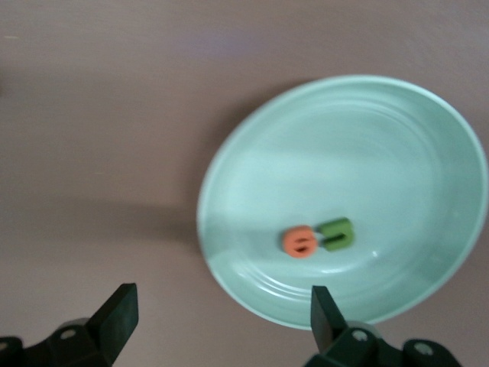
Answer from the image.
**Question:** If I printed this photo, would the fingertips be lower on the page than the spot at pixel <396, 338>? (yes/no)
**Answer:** no

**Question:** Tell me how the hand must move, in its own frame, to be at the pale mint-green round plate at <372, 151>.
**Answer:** 9.9 cm to the right, 7.8 cm up, 5.1 cm forward

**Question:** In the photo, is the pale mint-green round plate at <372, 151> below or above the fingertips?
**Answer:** above

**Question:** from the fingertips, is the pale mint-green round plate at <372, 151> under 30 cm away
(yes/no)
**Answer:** yes

